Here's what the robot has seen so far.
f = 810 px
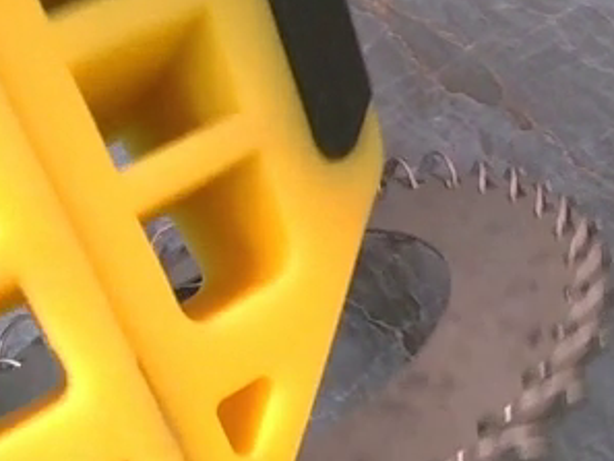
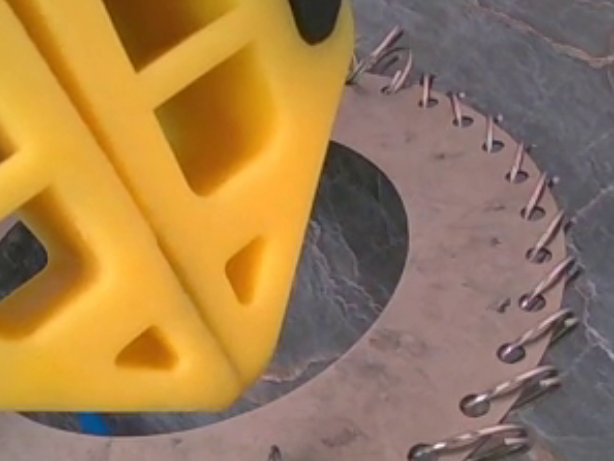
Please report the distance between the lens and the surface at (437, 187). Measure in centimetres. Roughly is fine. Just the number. 15
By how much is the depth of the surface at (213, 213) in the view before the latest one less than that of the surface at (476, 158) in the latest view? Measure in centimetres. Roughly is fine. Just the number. 9
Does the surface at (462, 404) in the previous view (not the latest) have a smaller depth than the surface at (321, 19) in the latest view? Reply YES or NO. NO
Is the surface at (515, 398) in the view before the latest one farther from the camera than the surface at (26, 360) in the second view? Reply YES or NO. YES
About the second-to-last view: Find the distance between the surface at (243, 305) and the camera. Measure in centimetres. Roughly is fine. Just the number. 6
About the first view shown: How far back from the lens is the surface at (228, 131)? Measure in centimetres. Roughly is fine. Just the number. 6
